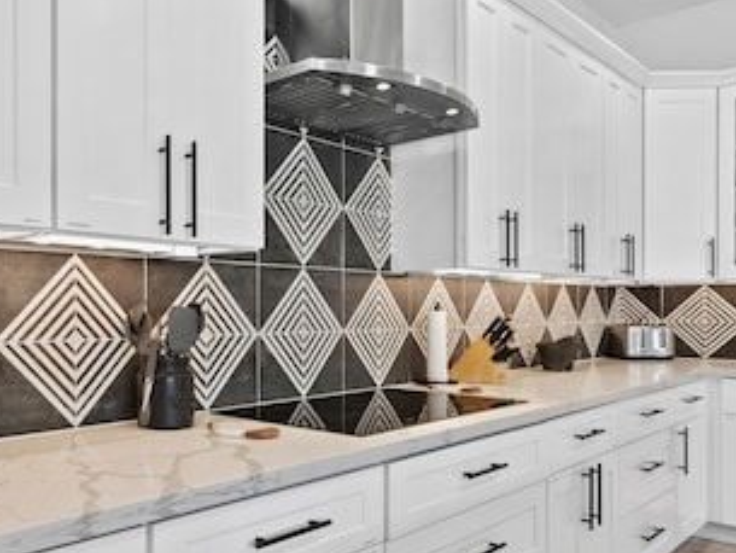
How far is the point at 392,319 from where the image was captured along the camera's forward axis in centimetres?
291

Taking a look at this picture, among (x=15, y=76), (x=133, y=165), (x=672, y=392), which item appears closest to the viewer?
(x=15, y=76)

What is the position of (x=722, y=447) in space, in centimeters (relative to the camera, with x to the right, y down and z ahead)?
(173, 88, 400)

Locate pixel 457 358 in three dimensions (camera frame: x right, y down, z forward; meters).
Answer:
(0.37, 0.37, 3.27)

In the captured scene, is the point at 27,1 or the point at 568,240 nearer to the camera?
the point at 27,1

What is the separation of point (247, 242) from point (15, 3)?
78 centimetres

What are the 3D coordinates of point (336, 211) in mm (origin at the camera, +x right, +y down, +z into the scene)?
(-131, -233, 2626)

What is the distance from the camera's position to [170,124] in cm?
160

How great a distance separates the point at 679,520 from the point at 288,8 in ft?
9.52

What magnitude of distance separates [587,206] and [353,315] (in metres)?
1.56

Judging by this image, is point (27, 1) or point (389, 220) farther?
point (389, 220)

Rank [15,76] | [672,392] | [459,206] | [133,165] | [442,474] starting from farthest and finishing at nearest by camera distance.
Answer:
1. [672,392]
2. [459,206]
3. [442,474]
4. [133,165]
5. [15,76]

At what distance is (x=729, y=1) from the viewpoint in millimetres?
4724

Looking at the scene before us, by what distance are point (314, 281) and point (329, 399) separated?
419 millimetres

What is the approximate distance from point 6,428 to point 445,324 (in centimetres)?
190

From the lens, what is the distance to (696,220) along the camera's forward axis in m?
4.42

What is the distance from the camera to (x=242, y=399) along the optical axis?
2.20 m

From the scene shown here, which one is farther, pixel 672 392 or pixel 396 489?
pixel 672 392

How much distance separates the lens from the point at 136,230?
4.95ft

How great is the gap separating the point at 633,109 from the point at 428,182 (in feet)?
6.13

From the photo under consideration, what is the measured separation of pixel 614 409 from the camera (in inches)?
114

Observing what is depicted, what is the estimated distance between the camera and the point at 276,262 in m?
2.35

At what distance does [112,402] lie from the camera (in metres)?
1.79
